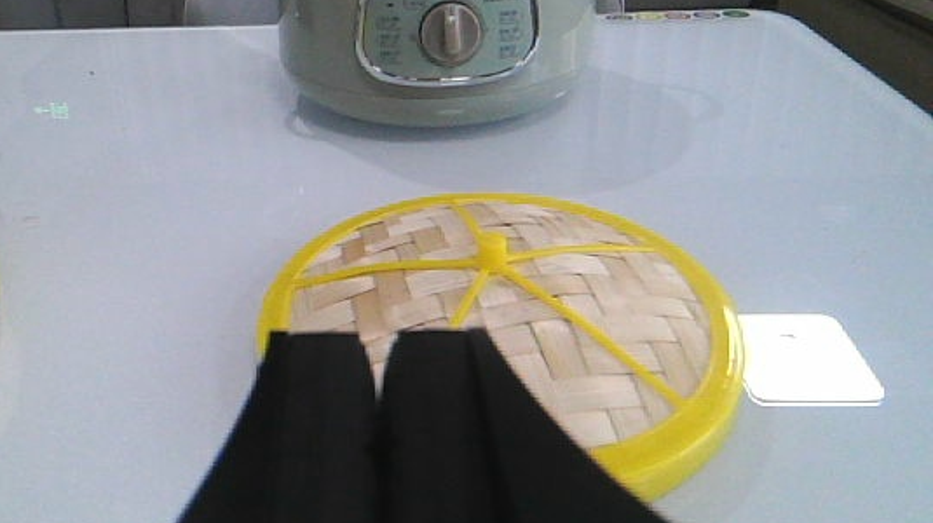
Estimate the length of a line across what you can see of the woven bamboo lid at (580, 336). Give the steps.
Real size: about 21.4 cm
Edges: (324, 234), (736, 399)
Apparent size = sqrt((736 - 324)^2 + (399 - 234)^2) = 444 px
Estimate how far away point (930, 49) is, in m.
1.231
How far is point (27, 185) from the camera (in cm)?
57.5
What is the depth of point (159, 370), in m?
0.401
